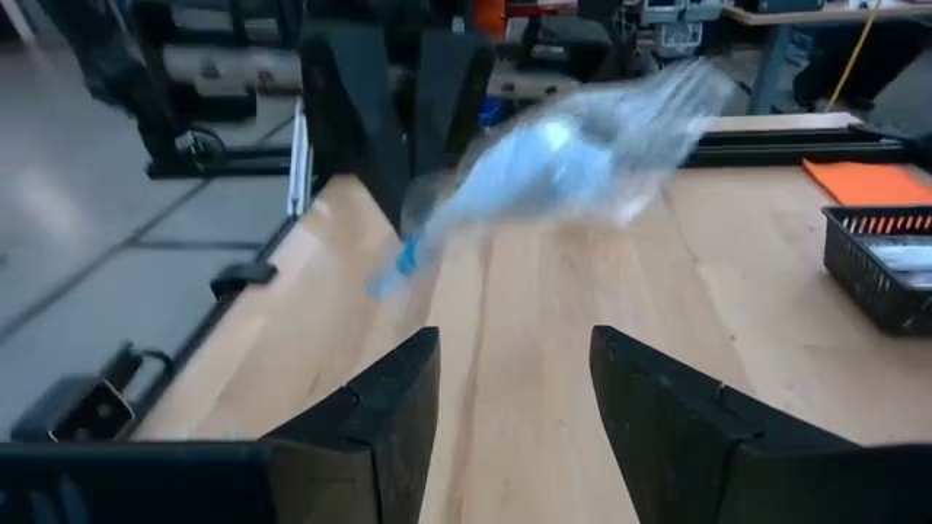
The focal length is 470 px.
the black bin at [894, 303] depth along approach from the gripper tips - 201 mm
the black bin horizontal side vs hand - Right
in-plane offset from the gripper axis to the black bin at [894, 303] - Right 288 mm, then down 85 mm
